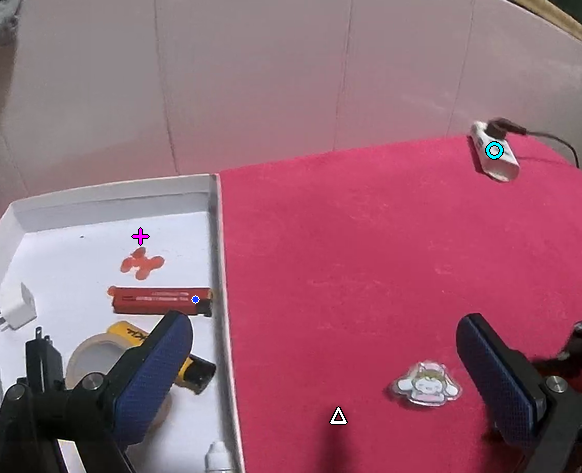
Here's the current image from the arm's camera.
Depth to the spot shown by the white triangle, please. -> Maybe 17.0 centimeters.
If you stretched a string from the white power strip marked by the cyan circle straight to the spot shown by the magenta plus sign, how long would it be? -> About 42.8 centimeters.
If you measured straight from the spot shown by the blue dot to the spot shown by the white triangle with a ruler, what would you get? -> Roughly 12.2 centimeters.
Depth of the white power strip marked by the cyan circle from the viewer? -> Roughly 34.9 centimeters from the viewpoint.
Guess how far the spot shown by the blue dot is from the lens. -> Its depth is about 21.4 centimeters.
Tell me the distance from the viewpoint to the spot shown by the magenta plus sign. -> I'd estimate 27.3 centimeters.
